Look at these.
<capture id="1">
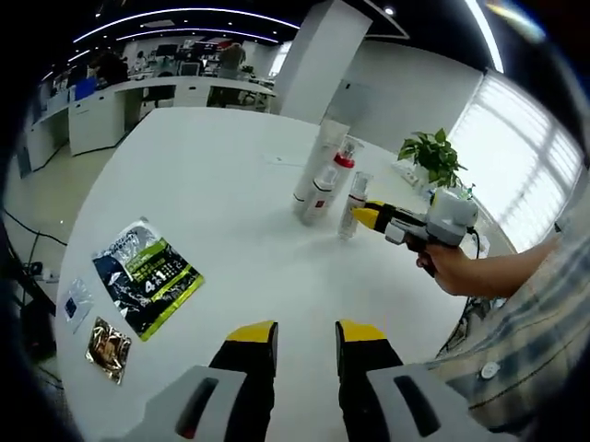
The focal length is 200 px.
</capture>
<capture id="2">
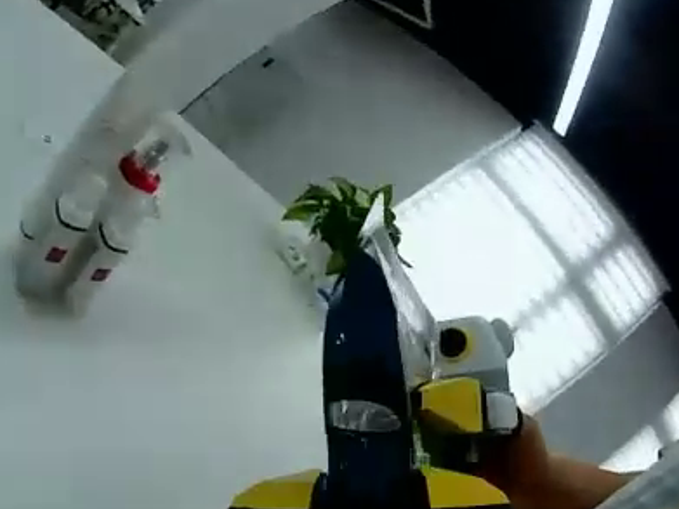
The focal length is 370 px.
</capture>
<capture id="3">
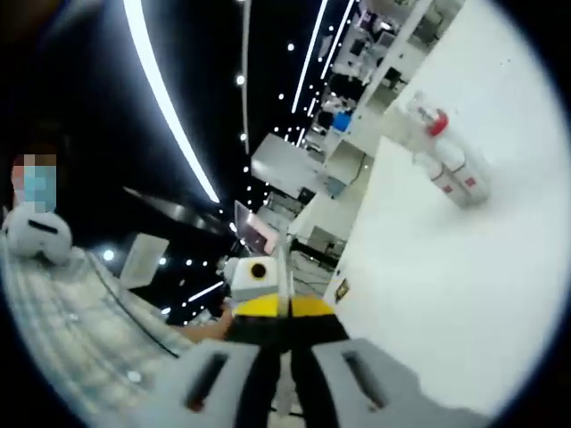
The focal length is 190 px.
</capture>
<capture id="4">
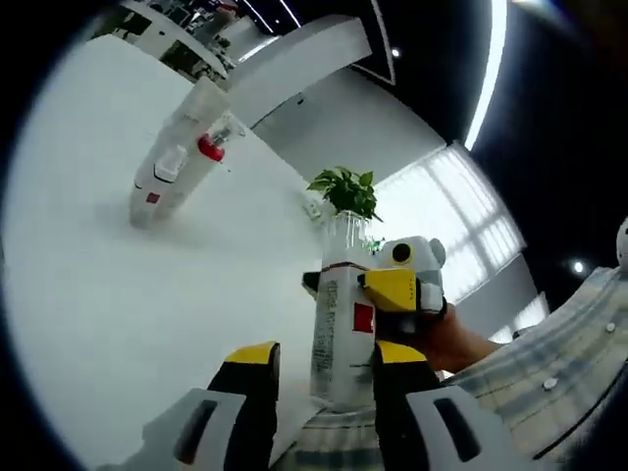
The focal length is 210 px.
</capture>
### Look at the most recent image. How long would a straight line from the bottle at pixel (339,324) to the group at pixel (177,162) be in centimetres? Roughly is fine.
21 centimetres

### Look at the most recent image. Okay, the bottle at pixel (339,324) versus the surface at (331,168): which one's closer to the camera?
The bottle at pixel (339,324)

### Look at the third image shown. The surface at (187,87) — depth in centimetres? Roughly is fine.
195 centimetres

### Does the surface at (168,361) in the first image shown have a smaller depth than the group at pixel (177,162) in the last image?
Yes

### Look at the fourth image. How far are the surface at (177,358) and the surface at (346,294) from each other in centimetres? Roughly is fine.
19 centimetres

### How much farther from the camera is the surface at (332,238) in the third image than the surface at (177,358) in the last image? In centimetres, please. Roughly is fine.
200 centimetres

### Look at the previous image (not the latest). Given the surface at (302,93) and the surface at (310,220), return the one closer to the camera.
The surface at (310,220)

